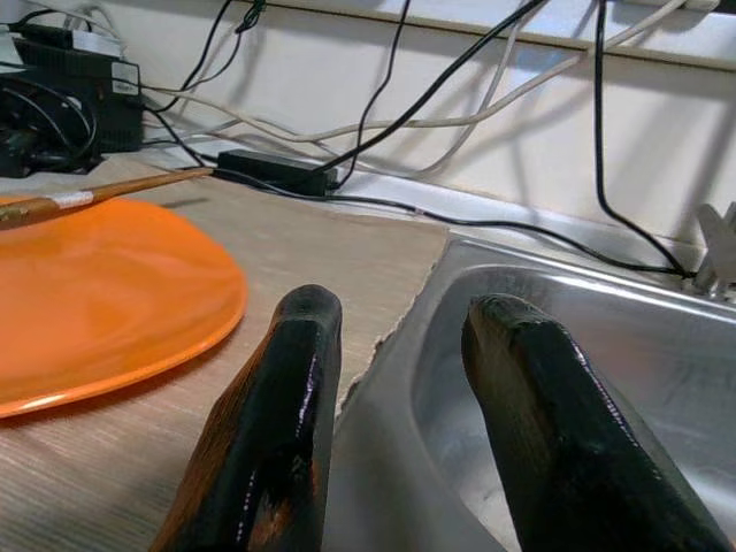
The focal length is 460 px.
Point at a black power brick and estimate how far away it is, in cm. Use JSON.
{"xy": [292, 175], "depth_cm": 52.7}
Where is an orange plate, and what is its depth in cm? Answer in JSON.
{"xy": [119, 292], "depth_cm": 21.6}
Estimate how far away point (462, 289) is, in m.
0.383
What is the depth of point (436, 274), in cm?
35.1
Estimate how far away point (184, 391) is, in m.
0.165
